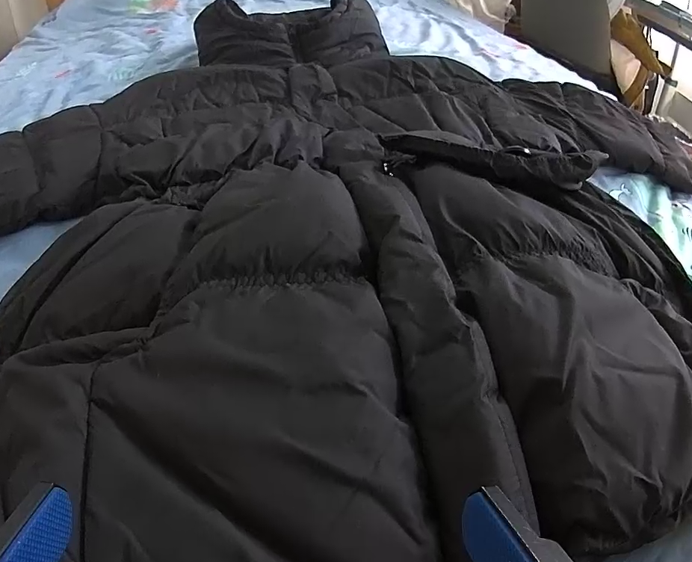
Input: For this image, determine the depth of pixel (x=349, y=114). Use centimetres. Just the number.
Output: 51
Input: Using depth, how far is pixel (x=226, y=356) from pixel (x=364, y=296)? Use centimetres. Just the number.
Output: 8
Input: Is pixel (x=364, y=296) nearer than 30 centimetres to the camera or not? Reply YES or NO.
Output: YES
